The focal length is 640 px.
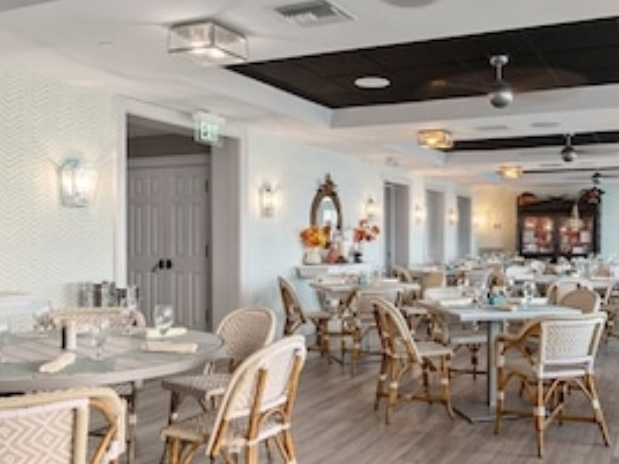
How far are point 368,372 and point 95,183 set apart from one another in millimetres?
3163

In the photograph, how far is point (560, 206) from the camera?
51.5ft

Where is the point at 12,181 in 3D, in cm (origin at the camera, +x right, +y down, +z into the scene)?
(-228, -40, 552)

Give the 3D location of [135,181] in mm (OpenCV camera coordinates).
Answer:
(-2217, -665, 8983)

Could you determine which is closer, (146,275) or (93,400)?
(93,400)

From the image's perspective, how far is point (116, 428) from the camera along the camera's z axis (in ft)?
7.96

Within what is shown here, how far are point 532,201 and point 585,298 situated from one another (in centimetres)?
1121

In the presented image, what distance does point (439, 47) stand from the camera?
5244 mm

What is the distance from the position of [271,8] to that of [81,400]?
2520mm

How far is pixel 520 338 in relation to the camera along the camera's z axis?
14.2ft

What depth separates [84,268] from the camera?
608 centimetres

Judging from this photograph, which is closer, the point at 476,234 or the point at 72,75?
the point at 72,75

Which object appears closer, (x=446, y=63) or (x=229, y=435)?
(x=229, y=435)

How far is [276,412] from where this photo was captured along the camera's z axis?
10.4 ft

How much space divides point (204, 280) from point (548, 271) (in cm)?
613

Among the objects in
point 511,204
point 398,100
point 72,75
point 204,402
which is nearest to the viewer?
point 204,402

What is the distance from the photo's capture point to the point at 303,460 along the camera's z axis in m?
4.04

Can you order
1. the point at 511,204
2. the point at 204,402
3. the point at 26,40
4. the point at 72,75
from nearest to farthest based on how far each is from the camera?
the point at 204,402 → the point at 26,40 → the point at 72,75 → the point at 511,204

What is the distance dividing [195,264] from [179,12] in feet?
15.4

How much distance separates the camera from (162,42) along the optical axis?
4.58 metres

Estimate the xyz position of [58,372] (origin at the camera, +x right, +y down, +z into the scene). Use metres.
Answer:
(-0.97, 0.56, 2.75)

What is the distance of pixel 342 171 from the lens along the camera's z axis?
10092mm

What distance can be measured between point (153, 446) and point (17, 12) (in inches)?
110
